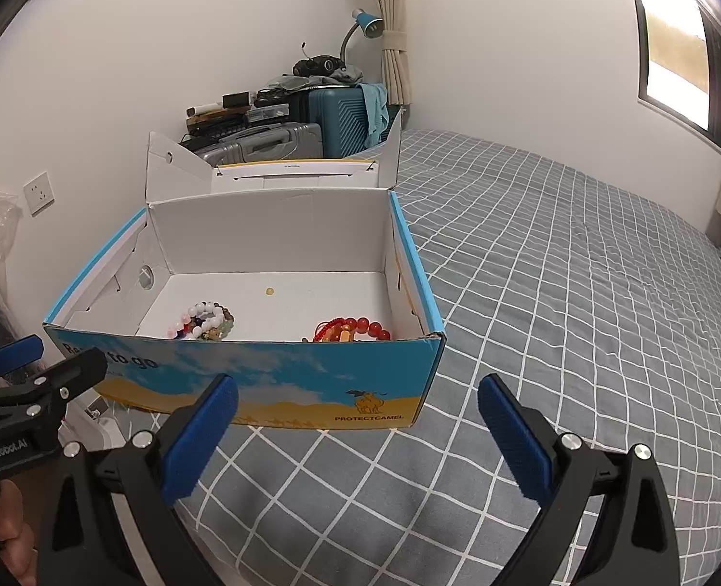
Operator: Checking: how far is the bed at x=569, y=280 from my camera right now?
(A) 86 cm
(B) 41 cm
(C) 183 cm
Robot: B
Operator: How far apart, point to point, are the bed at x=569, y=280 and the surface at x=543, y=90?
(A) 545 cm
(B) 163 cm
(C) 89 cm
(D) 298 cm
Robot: C
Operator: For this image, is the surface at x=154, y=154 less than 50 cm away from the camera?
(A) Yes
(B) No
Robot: A
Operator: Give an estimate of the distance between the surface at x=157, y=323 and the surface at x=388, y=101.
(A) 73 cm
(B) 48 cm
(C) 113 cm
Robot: C
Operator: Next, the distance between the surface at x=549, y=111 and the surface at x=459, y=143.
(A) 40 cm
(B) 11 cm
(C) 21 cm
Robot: A
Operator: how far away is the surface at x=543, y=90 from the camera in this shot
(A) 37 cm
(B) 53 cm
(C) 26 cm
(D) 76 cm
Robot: D
